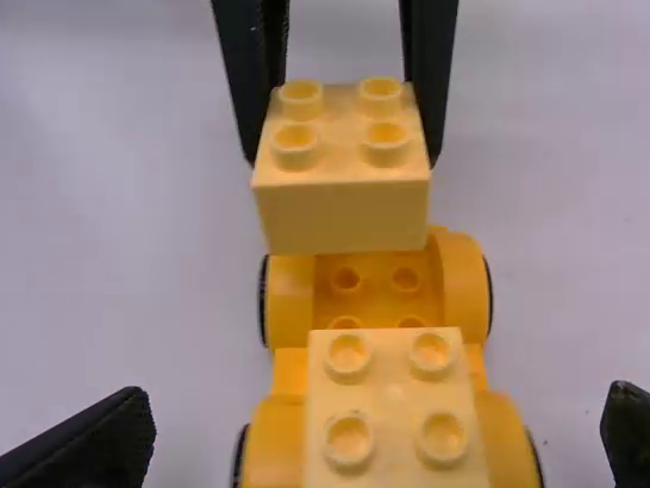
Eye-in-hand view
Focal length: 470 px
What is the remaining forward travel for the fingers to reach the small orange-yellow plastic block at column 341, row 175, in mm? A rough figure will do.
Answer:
About 10 mm
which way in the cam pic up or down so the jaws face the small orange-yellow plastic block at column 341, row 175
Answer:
Up
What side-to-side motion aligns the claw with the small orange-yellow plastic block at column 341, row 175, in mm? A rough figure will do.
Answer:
6 mm to the left
